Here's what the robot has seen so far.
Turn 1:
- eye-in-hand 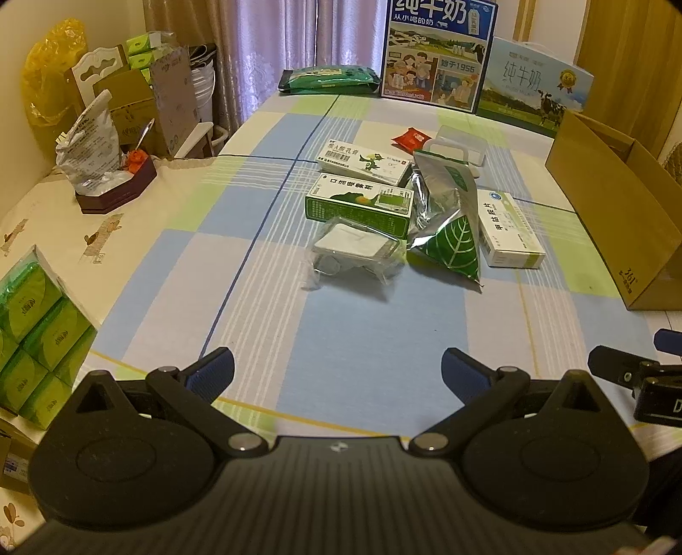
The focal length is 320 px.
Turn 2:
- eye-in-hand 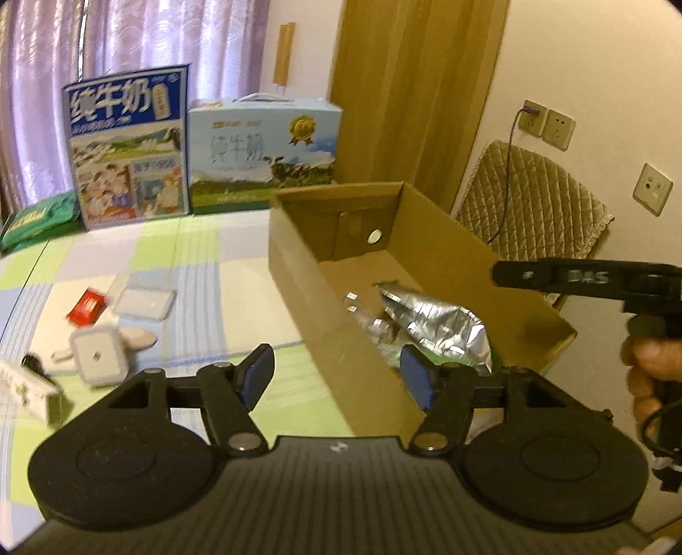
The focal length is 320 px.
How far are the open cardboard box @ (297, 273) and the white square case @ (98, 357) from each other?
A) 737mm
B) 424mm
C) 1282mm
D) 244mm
D
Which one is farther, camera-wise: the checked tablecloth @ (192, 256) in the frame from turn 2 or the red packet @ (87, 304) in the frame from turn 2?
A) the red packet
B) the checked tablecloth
B
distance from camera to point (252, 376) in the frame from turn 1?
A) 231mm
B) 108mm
A
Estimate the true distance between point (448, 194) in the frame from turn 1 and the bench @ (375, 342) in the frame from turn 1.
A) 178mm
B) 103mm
A
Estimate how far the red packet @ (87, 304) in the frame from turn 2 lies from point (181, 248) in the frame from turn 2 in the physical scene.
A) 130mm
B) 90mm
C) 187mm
C
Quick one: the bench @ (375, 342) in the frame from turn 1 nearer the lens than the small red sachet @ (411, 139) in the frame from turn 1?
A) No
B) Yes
B
